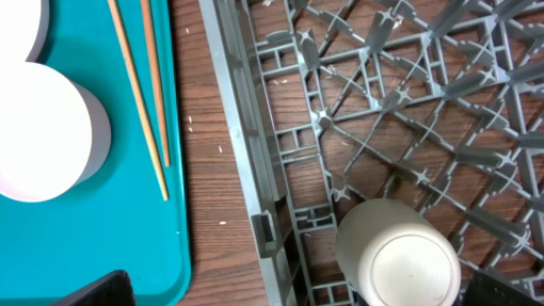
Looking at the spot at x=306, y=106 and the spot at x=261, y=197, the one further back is the spot at x=306, y=106.
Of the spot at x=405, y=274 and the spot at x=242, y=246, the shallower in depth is the spot at x=405, y=274.
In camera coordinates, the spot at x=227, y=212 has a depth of 33.4 cm.
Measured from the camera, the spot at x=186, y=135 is 33.8 cm away.
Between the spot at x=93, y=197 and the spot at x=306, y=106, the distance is 23.1 cm.
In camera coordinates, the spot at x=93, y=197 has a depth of 35.6 cm.
